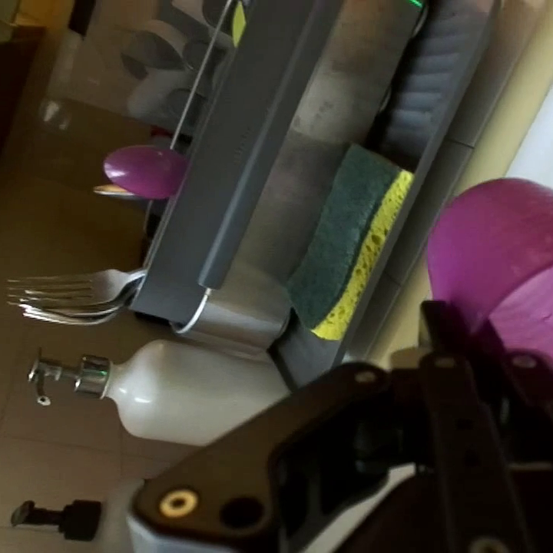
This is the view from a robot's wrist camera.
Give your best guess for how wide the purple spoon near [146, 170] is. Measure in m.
0.047 m
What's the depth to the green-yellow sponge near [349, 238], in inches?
13.8 in
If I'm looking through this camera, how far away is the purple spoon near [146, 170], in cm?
35.1 cm
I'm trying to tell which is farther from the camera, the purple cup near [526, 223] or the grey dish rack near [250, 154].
the grey dish rack
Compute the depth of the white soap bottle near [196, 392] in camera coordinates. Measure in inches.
17.4 in
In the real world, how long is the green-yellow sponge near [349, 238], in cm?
11.6 cm
